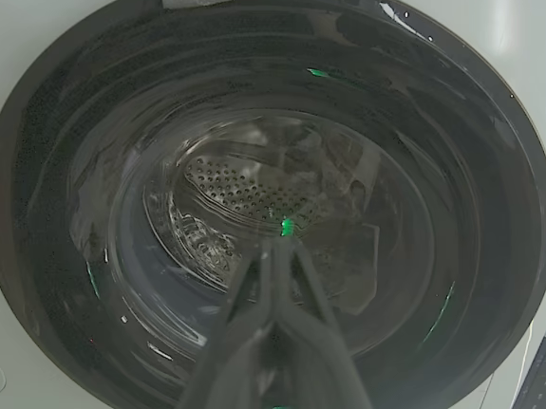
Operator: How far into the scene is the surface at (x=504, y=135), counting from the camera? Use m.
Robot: ~0.338 meters
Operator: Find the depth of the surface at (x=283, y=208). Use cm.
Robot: ~46.7 centimeters
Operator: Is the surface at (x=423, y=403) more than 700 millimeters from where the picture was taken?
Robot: No
